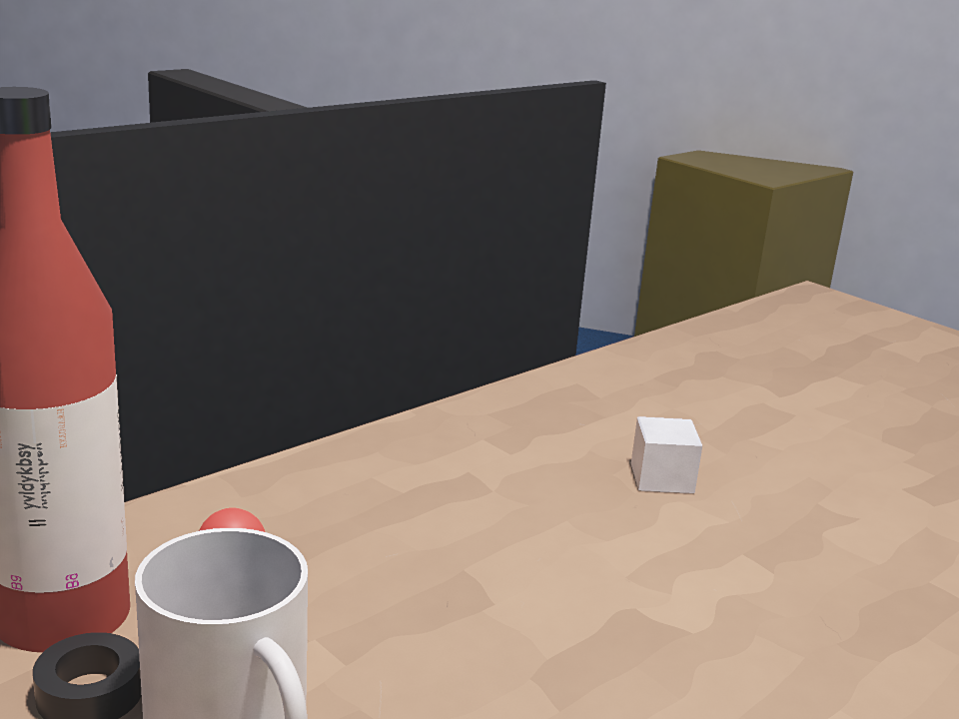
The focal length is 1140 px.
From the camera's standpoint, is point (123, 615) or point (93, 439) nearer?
point (93, 439)

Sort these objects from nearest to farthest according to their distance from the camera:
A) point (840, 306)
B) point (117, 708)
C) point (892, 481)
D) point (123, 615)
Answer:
1. point (117, 708)
2. point (123, 615)
3. point (892, 481)
4. point (840, 306)

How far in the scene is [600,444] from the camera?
2.986ft

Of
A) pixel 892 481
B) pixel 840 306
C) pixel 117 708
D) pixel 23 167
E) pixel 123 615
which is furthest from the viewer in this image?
pixel 840 306

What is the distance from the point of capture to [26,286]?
55.9 cm

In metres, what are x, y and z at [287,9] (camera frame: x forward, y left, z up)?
(3.544, 0.599, 1.090)

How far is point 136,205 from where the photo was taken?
109.8 centimetres

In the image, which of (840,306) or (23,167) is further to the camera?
(840,306)

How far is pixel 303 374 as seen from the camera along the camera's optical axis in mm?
1315

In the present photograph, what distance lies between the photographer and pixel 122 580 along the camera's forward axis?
2.137ft

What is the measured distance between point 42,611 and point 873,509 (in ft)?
1.890

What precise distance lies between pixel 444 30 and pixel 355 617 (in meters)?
2.991

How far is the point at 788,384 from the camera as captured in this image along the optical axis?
1047 millimetres

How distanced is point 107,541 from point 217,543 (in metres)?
0.080

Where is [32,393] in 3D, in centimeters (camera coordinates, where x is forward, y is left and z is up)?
(57.0, 22.4, -1.7)

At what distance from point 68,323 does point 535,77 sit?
299.5cm

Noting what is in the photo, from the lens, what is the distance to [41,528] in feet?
1.969

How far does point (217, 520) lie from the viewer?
2.271 ft

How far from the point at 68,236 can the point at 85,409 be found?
8.9 cm

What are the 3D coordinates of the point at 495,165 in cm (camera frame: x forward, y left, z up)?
(141.6, -2.1, 24.2)

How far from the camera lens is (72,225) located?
1.060 meters

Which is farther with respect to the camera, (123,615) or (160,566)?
(123,615)

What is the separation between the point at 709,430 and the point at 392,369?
1.819ft
